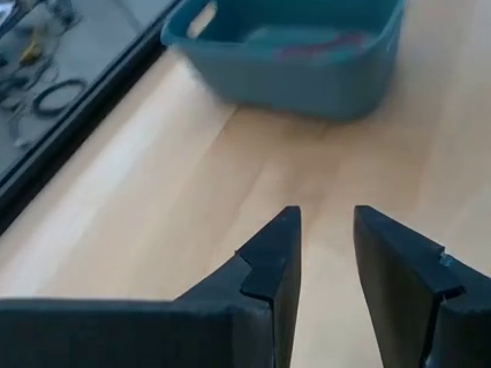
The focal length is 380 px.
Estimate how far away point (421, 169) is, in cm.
21.2
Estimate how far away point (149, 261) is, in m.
0.218
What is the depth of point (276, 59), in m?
0.209
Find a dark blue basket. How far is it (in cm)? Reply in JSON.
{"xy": [327, 73], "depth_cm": 20.5}
